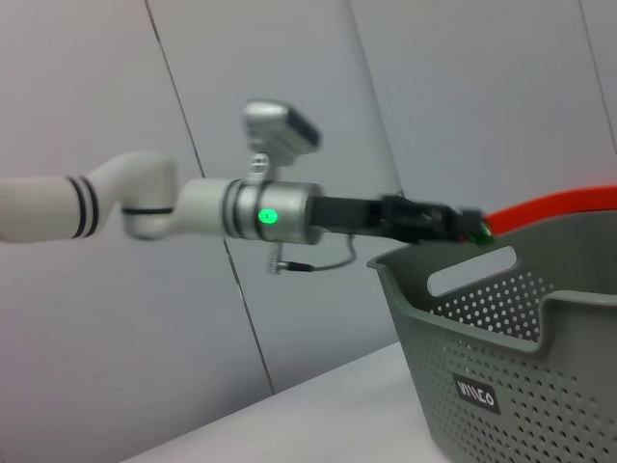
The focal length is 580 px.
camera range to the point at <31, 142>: 847 mm
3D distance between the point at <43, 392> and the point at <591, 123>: 803 mm
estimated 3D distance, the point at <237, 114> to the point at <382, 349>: 435 mm
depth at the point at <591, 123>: 603 mm
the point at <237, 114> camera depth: 907 mm
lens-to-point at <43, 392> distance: 862 mm
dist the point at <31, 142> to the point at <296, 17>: 437 mm
